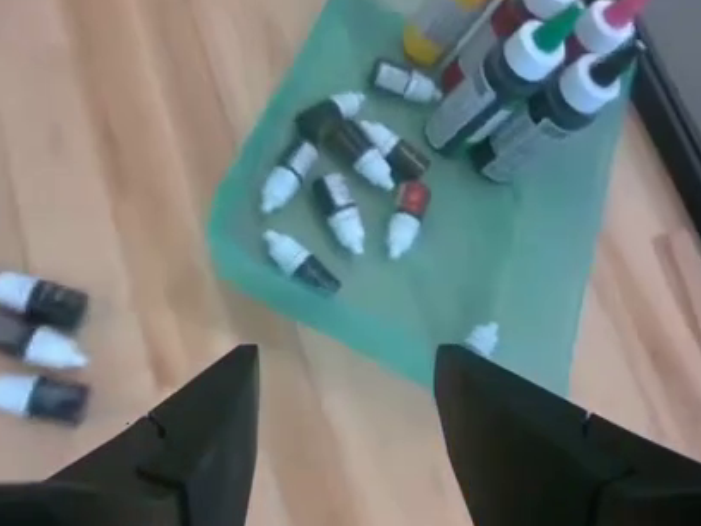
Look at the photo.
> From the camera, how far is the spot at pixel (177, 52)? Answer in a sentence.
Relative to the camera, the spot at pixel (177, 52) sits at a depth of 0.328 m.
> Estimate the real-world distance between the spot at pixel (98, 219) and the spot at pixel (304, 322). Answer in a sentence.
The estimated distance from the spot at pixel (304, 322) to the spot at pixel (98, 219) is 0.122 m.
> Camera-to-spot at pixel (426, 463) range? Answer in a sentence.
The spot at pixel (426, 463) appears at a camera distance of 0.307 m.
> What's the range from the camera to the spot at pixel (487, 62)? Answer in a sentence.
Seen from the camera, the spot at pixel (487, 62) lies at a depth of 0.314 m.
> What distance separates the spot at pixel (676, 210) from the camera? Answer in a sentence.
The camera is separated from the spot at pixel (676, 210) by 0.442 m.
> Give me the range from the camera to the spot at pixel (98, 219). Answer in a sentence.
Along the camera's viewing axis, the spot at pixel (98, 219) is 0.281 m out.
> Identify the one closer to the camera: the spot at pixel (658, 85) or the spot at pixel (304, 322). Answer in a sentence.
Measured from the camera, the closer of the spot at pixel (658, 85) and the spot at pixel (304, 322) is the spot at pixel (304, 322).
